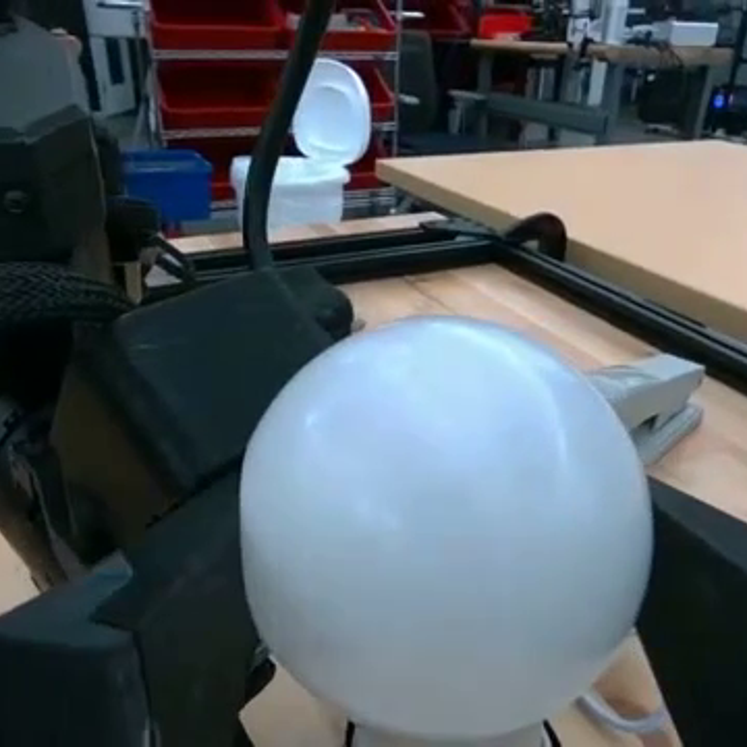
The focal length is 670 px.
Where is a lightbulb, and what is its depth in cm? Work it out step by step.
Pixel: (445, 499)
Edges: (241, 529), (650, 529)
Span in pixels = 650 - 241 = 409 px
True span ≈ 5.1 cm
Depth = focal length × true span / span in pixels = 670 × 5.1 / 409 = 8.4 cm
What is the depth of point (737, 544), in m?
0.076
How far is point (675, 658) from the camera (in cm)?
8.4
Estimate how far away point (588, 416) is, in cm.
8.5
